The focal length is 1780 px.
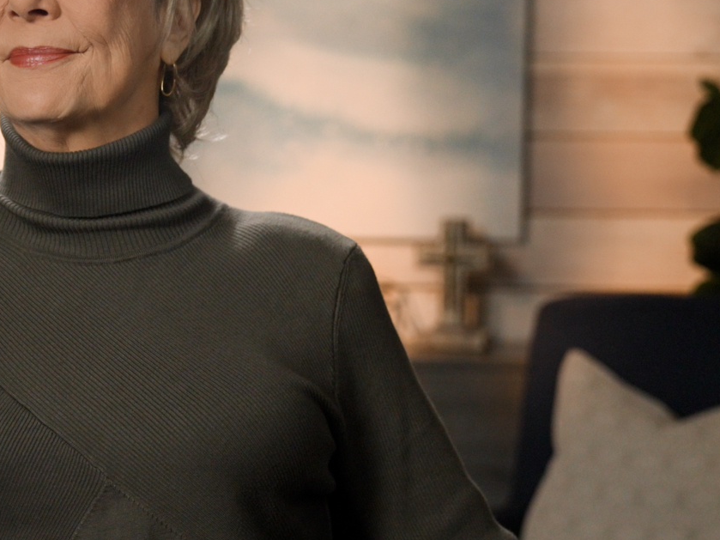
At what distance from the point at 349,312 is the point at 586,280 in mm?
2594

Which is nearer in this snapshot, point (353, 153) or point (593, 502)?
point (593, 502)

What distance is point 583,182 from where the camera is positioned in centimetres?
370

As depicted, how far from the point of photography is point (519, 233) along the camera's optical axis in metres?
3.67

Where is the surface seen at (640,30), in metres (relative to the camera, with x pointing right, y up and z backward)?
(0.55, 0.47, -3.68)

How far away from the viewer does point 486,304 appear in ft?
12.1

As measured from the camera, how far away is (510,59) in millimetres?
3644

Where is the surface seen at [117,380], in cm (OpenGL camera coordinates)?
(-15, -7, -110)

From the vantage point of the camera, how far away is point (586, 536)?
9.47 feet

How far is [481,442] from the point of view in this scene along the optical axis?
339cm

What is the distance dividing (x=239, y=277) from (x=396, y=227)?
2.50 metres

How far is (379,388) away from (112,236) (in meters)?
0.20

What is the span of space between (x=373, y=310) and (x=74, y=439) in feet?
0.72

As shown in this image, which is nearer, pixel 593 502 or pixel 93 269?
pixel 93 269

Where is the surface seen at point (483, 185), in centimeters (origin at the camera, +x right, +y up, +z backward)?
(24, 17, -365)

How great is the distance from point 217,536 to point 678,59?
276 centimetres

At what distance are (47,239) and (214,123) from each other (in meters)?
0.26

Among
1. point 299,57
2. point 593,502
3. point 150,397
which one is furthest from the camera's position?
point 299,57

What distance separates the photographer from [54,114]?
1.13 metres

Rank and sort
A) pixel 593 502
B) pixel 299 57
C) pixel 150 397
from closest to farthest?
pixel 150 397
pixel 593 502
pixel 299 57

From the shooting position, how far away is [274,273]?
3.78 ft

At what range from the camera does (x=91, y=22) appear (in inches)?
44.0
